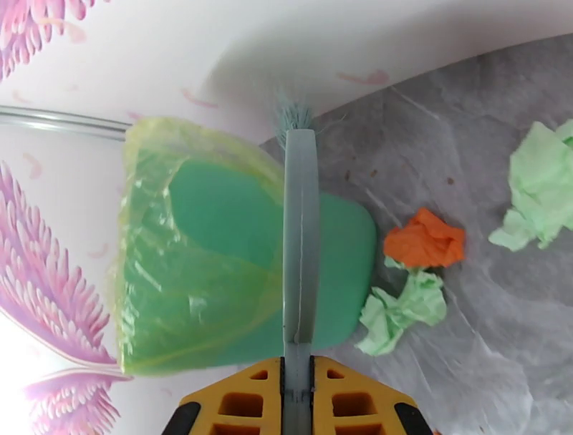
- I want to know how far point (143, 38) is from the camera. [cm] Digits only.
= 26.8
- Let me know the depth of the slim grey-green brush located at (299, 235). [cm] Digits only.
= 7.9
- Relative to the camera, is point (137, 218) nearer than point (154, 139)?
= Yes
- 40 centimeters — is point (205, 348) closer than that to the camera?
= Yes
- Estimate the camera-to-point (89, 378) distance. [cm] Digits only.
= 47.3
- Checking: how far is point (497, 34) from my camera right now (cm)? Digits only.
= 19.4
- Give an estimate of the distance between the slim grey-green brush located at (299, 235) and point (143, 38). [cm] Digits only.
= 33.6
